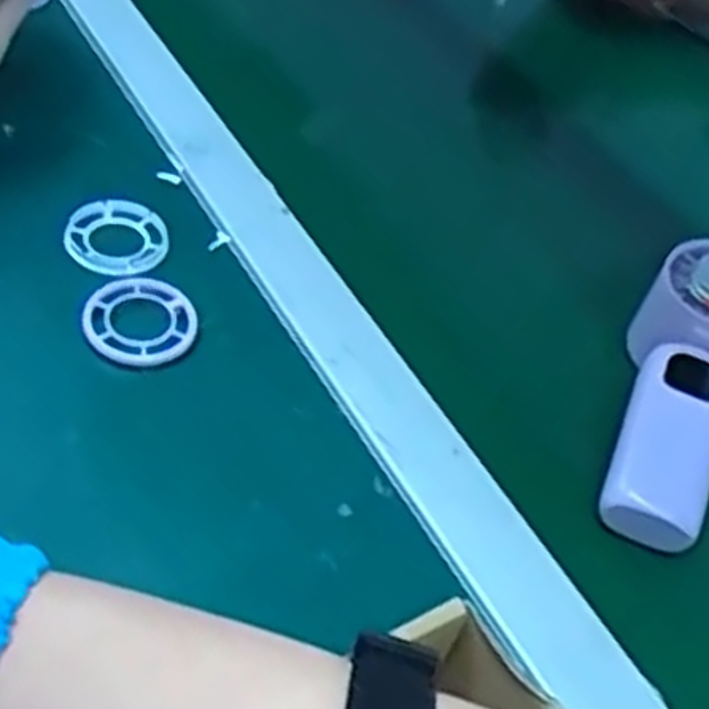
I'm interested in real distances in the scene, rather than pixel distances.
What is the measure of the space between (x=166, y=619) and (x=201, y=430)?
217 mm

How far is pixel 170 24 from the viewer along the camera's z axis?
4.093 feet

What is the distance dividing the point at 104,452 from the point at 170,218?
0.513 ft

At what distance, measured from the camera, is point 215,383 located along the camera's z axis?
520 millimetres

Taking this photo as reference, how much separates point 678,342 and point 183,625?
0.33 metres

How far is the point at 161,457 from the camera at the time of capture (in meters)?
0.49

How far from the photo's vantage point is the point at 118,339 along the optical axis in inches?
20.52

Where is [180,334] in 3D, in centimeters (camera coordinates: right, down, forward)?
(-8.3, -1.0, 53.0)

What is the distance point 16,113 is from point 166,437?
246 millimetres

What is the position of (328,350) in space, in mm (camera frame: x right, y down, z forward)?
(-14, -2, 537)

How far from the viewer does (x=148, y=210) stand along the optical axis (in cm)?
59.0

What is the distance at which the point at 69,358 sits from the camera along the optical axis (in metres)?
0.52

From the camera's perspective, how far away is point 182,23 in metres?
1.25

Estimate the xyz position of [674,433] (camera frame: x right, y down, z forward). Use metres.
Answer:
(0.135, 0.033, 0.514)

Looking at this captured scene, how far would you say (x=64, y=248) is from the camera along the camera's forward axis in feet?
1.85

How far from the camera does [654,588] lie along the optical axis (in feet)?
4.29
